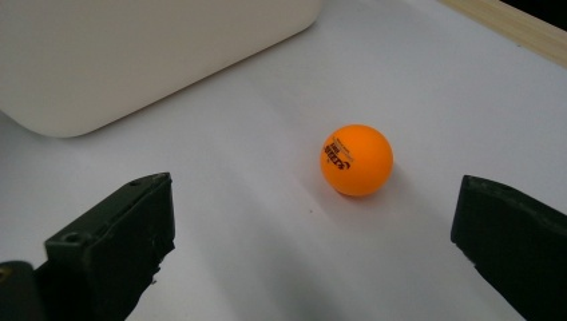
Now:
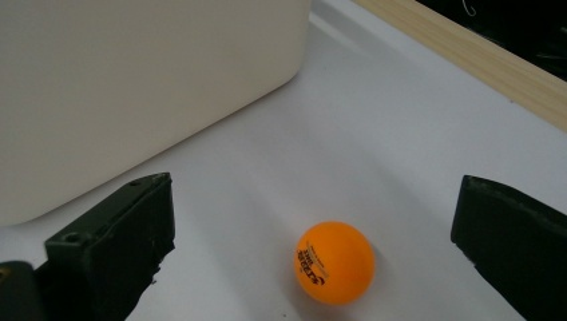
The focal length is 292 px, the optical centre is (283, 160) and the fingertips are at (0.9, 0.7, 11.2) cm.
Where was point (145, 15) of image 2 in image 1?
out of view
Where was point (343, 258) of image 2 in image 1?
[366, 148]
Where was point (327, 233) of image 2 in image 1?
[352, 131]
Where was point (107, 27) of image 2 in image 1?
out of view
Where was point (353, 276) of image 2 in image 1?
[376, 162]
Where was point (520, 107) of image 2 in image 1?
[528, 51]
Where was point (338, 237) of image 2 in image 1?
[363, 134]
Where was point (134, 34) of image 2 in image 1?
out of view
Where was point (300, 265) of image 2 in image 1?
[327, 157]
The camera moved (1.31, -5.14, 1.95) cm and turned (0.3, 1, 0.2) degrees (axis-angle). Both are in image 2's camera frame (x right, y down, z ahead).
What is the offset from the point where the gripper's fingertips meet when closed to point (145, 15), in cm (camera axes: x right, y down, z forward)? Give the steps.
In image 1: out of view, so can't triangulate
Depth by eye ≈ 12.3 cm
Right of the camera = (x - centre x) · depth / focal length = (145 - 283) · 12.3 / 292 = -5.8 cm
Down from the camera = (y - centre y) · depth / focal length = (15 - 160) · 12.3 / 292 = -6.1 cm
From the fingertips = (right, down, depth) - fingertips = (-5.8, -6.1, 12.3) - (0.9, 0.7, 11.2) = (-6.7, -6.8, 1.1) cm
Is that point where the fingertips would close? no
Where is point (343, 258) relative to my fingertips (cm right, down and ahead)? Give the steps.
In image 1: (366, 148)
Lens distortion: small
With the camera's turn undone = (366, 148) rotated by (-0.3, -1, -0.2) degrees = (360, 149)
Parallax in y = 149 - 258 = -109 px
Pixels from centre = 149 - 160 = -11 px
Depth = (focal length · move down - pixels from centre · move ahead) / parallax = (292 · (-5.14) - (-11) · 1.95) / (-109) = (-1500.88 - (-21.45)) / (-109) = -1479.43 / (-109) = 13.6 cm
Right of the camera = (x - centre x) · depth / focal length = (343 - 283) · 13.6 / 292 = 2.8 cm
Down from the camera = (y - centre y) · depth / focal length = (258 - 160) · 13.6 / 292 = 4.6 cm
From the fingertips = (right, down, depth) - fingertips = (2.8, 4.6, 13.6) - (0.9, 0.7, 11.2) = (1.9, 3.9, 2.4) cm
Is that point where the fingertips would close? no
